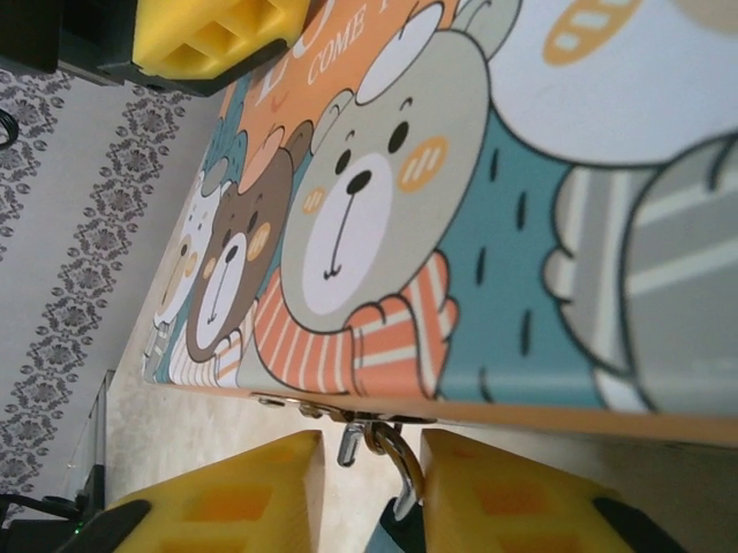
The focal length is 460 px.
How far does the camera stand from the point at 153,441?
36.2 centimetres

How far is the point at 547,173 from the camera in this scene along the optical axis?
0.124 ft

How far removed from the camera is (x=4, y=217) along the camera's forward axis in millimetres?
574

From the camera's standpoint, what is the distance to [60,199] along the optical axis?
598mm

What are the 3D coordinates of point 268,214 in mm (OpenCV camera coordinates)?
(-20, -13, 91)

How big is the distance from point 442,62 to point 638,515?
6.5 cm

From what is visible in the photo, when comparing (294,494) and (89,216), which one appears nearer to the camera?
(294,494)

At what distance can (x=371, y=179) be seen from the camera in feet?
0.203

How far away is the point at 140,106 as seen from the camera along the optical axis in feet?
2.020

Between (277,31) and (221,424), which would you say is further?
(221,424)

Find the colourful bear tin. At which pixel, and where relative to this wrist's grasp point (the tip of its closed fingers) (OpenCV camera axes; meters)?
(461, 173), offset (0.009, -0.046, -0.047)

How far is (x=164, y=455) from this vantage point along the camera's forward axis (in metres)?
0.331

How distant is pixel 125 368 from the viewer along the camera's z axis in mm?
567

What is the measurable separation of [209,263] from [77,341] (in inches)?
26.07

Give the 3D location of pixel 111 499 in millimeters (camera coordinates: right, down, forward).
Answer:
(-239, 202, 415)

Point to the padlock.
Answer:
[405,471]

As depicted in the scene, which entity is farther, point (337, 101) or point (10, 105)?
point (10, 105)

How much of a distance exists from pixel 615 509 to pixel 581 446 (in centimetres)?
4.1

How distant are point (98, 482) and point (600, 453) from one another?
511 millimetres
